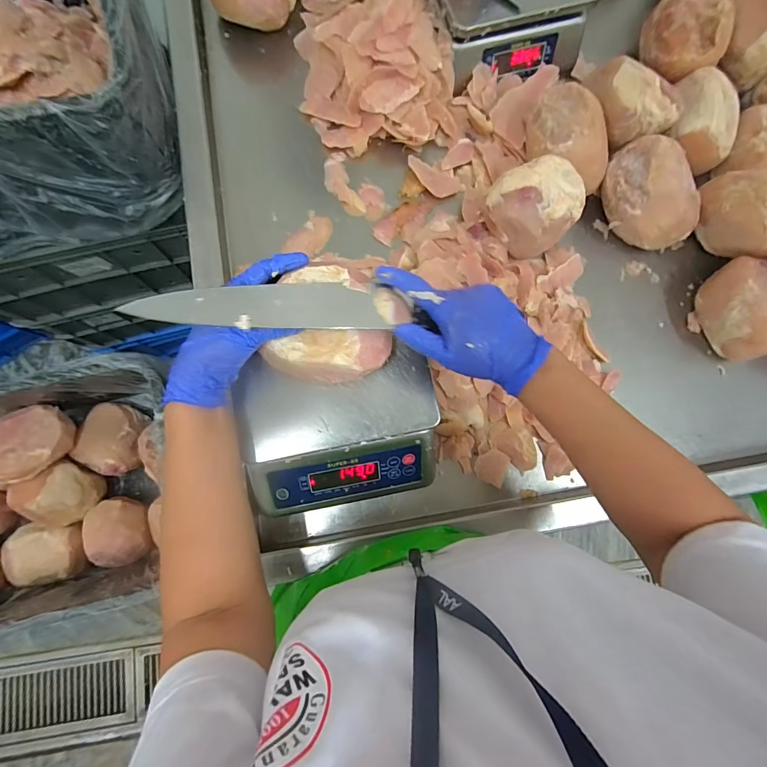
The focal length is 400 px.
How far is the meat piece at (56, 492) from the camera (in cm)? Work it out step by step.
Endpoints: (20, 515), (101, 476)
Physical size ~ 16.4 cm
Apparent size = sqrt((101 - 20)**2 + (515 - 476)**2) = 90 px
Distance = focal length * physical size / apparent size = 400 * 16.4 / 90 = 72.9 cm
